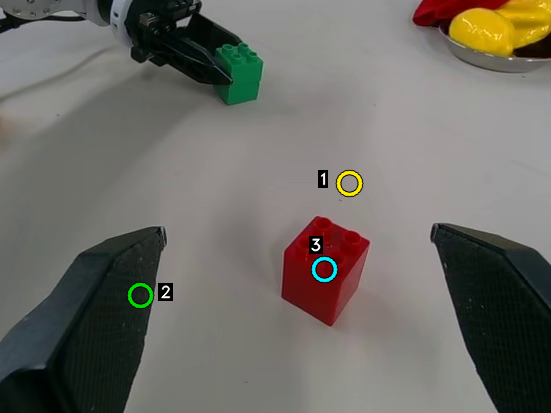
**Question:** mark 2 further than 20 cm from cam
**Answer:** nope

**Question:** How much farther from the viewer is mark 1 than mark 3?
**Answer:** 10.3 cm

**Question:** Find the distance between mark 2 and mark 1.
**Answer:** 21.4 cm

